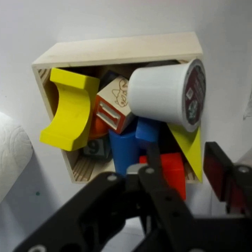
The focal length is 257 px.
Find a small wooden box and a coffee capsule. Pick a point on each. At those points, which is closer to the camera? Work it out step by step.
Small wooden box: pixel (122, 51), depth ≈ 20.1 cm
Coffee capsule: pixel (159, 92), depth ≈ 16.4 cm
Comparison: 16.4 < 20.1
Closer to the camera: coffee capsule
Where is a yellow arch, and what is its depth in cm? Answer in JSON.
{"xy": [70, 108], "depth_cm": 21.0}
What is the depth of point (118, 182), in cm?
11.4
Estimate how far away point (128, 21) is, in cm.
22.9
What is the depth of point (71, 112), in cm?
21.0
